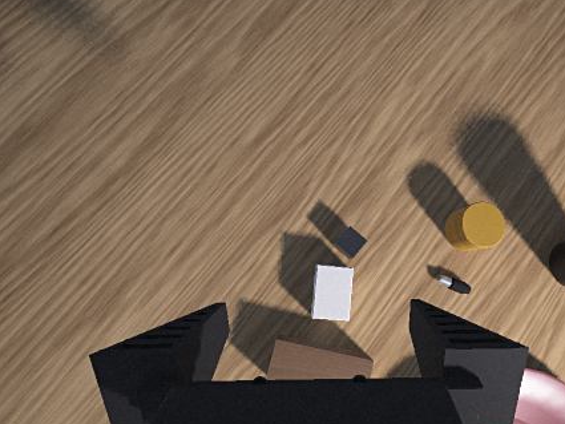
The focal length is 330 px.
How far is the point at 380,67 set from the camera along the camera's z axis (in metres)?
0.378

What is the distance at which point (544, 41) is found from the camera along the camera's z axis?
376mm

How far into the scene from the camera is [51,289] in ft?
1.133

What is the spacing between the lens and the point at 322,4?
0.398 m

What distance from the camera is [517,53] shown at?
374 mm

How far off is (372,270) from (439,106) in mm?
205

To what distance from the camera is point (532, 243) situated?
0.324 metres

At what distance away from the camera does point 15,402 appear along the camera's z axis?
1.068 ft

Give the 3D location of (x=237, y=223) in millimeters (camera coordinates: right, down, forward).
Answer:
(-40, 15, 349)

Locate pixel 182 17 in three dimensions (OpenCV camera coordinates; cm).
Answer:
(-9.9, -20.6, 40.1)

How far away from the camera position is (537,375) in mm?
275
